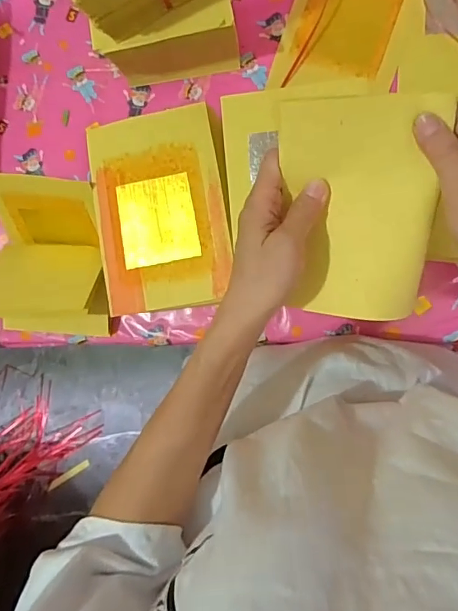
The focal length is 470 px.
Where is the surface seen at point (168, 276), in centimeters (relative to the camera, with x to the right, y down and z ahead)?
(-7.0, -3.7, 55.4)

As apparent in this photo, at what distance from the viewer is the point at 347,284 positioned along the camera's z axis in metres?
0.344

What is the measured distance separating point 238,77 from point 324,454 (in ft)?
1.639

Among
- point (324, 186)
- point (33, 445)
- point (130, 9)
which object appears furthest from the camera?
point (33, 445)

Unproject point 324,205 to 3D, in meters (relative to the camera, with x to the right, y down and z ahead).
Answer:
(0.070, -0.073, 0.332)

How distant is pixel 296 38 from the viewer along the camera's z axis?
0.582 m

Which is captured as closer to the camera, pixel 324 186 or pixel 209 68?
pixel 324 186

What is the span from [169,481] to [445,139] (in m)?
0.299

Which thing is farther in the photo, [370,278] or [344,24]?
[344,24]

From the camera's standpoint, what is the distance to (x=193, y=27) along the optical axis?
0.518 metres

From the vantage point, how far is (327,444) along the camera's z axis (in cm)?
33.0

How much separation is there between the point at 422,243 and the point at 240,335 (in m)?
0.144

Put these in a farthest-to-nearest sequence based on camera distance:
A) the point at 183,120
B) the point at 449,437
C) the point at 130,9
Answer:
the point at 183,120
the point at 130,9
the point at 449,437

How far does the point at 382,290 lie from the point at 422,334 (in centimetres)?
28.2

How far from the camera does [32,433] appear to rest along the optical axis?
1.483m

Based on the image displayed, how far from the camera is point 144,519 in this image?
36.0 centimetres

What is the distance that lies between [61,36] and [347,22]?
406 millimetres

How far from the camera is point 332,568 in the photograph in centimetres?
23.0

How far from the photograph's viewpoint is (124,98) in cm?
63.6

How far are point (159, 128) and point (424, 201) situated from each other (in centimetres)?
35.4

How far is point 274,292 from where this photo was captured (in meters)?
0.319

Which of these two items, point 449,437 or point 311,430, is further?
point 311,430

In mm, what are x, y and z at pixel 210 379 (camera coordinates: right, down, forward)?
(-12, 50, 341)
